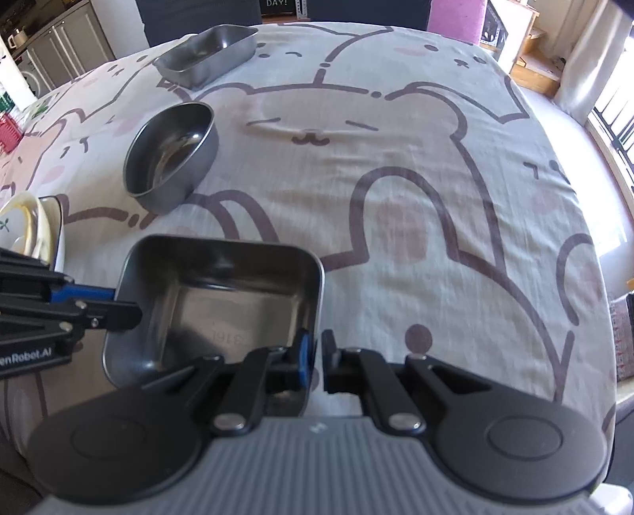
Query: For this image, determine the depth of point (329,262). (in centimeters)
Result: The depth is 22.1 cm.
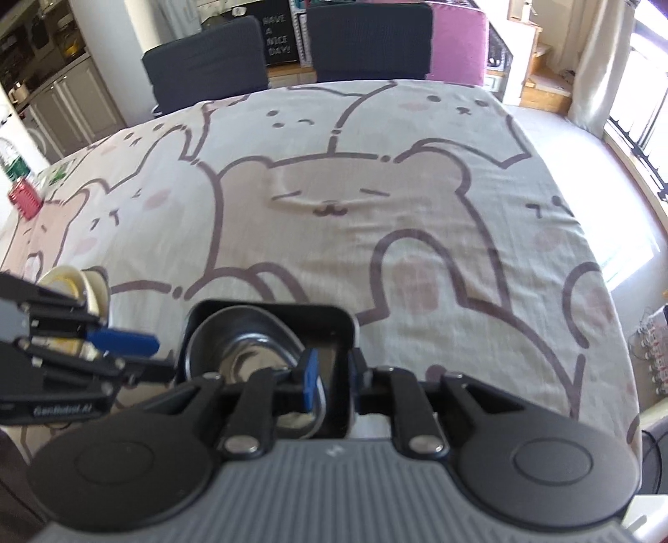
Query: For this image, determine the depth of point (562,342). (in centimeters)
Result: The depth is 23.7 cm.
